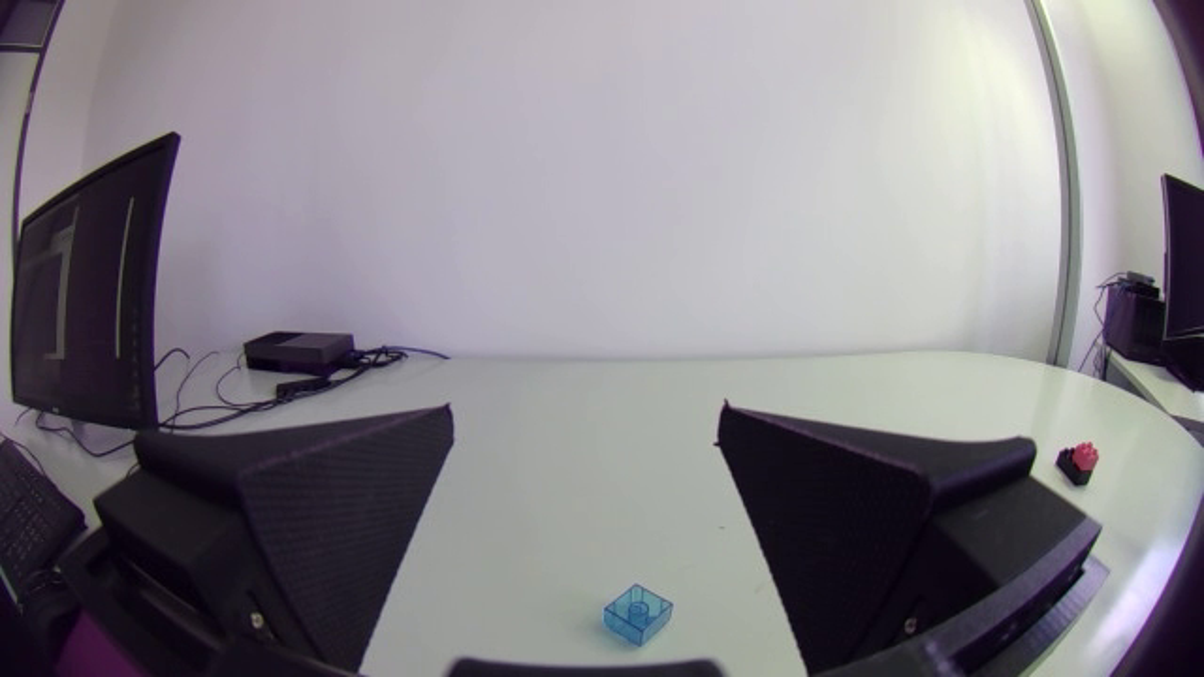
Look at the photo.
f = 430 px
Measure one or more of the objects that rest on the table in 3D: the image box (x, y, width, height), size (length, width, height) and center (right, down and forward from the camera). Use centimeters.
blue transparent plastic box: [604, 585, 69, 60]; [3.3, 3.1, 2.3]; [2.5, 18.4, 23.6] cm

